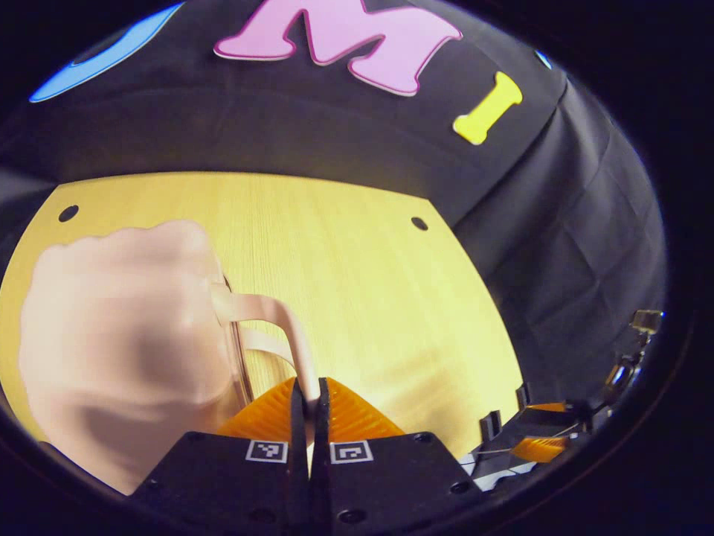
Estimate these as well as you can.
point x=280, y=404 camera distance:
9.6 cm
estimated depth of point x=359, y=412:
9.8 cm
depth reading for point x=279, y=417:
8.4 cm
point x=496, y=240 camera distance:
71.2 cm
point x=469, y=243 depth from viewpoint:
75.9 cm
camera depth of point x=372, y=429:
8.2 cm
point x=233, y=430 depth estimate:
6.6 cm
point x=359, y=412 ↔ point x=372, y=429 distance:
1.7 cm
